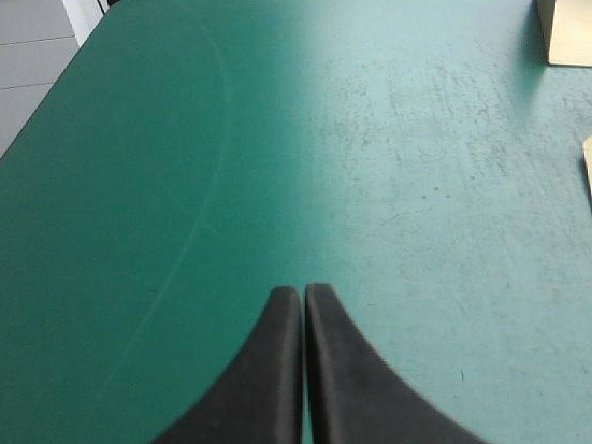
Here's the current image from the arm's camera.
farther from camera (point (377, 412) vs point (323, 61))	point (323, 61)
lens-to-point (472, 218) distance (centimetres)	37
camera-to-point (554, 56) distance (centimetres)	51
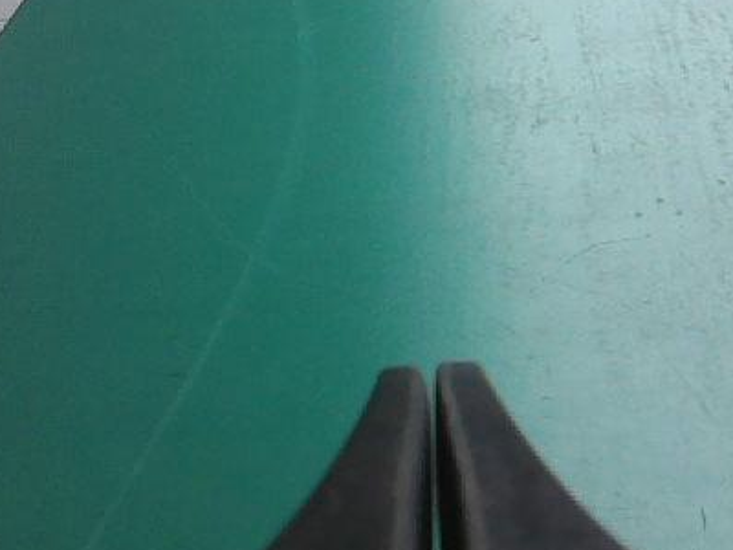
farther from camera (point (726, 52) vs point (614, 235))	point (726, 52)
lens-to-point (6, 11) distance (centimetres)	163
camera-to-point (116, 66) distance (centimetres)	52
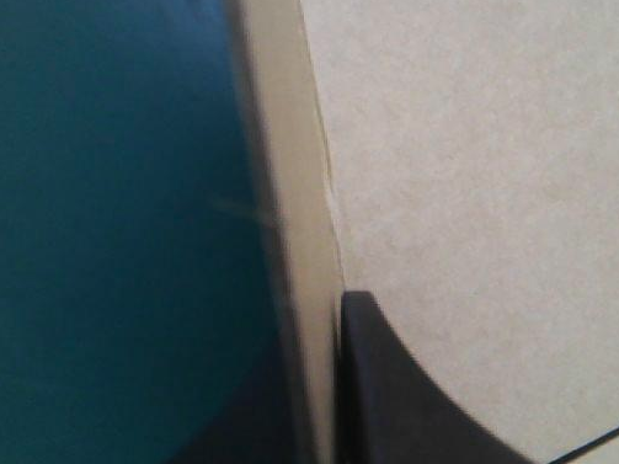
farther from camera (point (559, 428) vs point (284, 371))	point (559, 428)
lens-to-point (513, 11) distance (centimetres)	21
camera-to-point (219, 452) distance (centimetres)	7
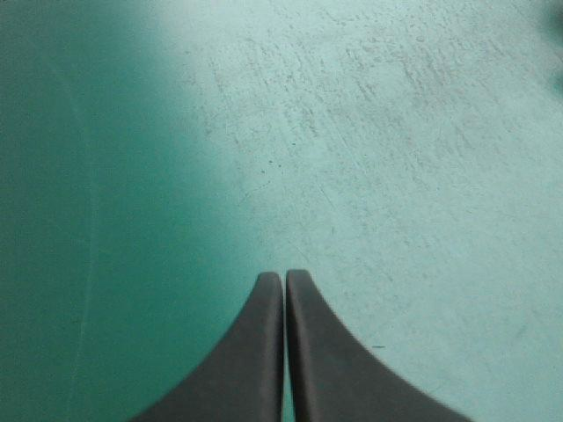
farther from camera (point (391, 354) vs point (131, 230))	point (131, 230)
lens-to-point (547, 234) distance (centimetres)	34
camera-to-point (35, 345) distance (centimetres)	35
